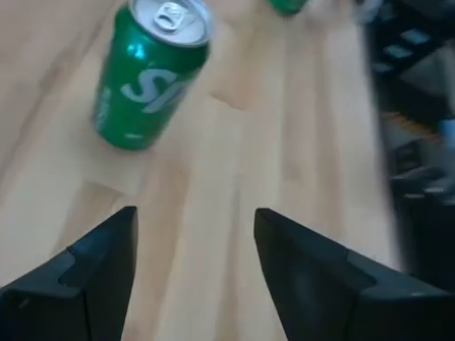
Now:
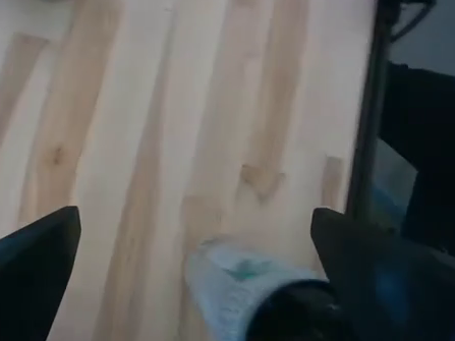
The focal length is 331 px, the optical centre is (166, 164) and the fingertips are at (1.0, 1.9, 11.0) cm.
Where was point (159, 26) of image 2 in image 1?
[225, 191]
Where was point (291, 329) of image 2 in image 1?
out of view
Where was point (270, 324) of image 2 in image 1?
out of view
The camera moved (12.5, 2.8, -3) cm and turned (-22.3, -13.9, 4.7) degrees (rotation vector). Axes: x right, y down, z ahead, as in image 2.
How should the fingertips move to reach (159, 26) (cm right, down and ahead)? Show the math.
In image 1: (225, 191)
Lens distortion: small
Corrected for the turn = (225, 191) rotated by (22.3, 13.9, -4.7) degrees = (316, 46)
Parallax in x = 316 - 159 = 157 px
Pixels from centre = 316 - 166 = 150 px
Depth = (focal length * move right - pixels from centre * move ahead) / parallax = (331 * 12.5 - 150 * (-3)) / 157 = (4137.5 - (-450)) / 157 = 4587.5 / 157 = 29.2 cm
Right of the camera = (x - centre x) * depth / focal length = (159 - 166) * 29.2 / 331 = -0.6 cm
Down from the camera = (y - centre y) * depth / focal length = (26 - 164) * 29.2 / 331 = -12.2 cm
From the fingertips = (right, down, depth) - fingertips = (-0.6, -12.2, 29.2) - (1.0, 1.9, 11.0) = (-1.6, -14.1, 18.2) cm
Between the fingers? no
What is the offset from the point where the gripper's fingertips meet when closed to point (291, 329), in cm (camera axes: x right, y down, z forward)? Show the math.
In image 1: out of view, so can't triangulate
Estimated depth: about 12.4 cm
Right of the camera = (x - centre x) * depth / focal length = (291 - 166) * 12.4 / 331 = 4.7 cm
Down from the camera = (y - centre y) * depth / focal length = (329 - 164) * 12.4 / 331 = 6.2 cm
From the fingertips = (right, down, depth) - fingertips = (4.7, 6.2, 12.4) - (1.0, 1.9, 11.0) = (3.7, 4.3, 1.4) cm
Between the fingers? no
